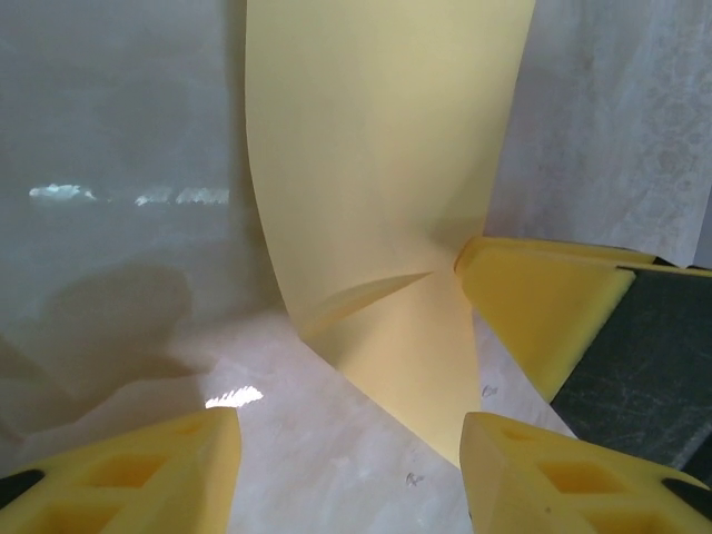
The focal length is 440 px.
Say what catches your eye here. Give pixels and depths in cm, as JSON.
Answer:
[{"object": "paper", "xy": [378, 167], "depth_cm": 11.6}]

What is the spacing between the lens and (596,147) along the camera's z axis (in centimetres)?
22.0

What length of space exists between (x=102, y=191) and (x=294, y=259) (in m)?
0.044

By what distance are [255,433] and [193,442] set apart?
0.037 metres

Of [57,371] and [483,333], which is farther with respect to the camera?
[483,333]

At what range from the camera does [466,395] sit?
178mm

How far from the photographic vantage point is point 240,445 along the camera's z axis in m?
0.096

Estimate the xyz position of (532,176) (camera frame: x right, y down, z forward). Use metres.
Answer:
(0.075, -0.039, 0.179)

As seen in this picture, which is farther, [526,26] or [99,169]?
[526,26]

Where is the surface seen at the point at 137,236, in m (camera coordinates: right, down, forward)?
(-0.039, -0.006, 0.079)

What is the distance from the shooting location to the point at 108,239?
76 mm

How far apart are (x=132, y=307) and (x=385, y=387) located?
8.3cm

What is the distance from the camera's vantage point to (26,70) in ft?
0.210

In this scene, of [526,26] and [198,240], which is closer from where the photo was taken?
[198,240]

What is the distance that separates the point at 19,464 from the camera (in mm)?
74

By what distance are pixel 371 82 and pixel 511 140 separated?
0.253 ft

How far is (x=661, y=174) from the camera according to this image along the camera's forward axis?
0.314 meters

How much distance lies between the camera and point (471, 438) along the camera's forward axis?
0.286ft
